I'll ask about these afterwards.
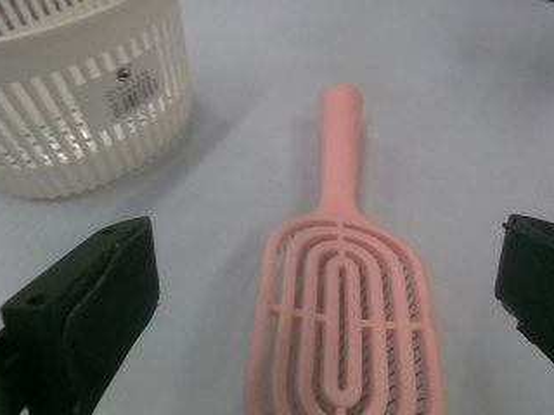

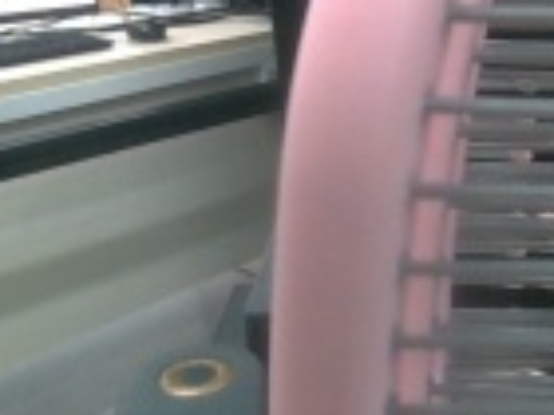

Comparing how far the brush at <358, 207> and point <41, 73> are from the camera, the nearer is the brush at <358, 207>.
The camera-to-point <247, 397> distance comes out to 0.076 m.
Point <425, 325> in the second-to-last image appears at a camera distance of 0.145 m.
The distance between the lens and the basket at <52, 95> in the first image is 0.177 m.
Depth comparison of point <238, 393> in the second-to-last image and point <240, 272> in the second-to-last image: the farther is point <240, 272> in the second-to-last image.
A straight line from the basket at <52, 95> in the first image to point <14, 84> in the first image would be 0.015 m long.
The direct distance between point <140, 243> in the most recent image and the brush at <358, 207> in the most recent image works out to 1.651 m.
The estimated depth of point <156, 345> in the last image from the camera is 1.781 m.
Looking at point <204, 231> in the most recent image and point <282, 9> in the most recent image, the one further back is point <204, 231> in the most recent image.
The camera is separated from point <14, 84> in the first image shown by 0.166 m.
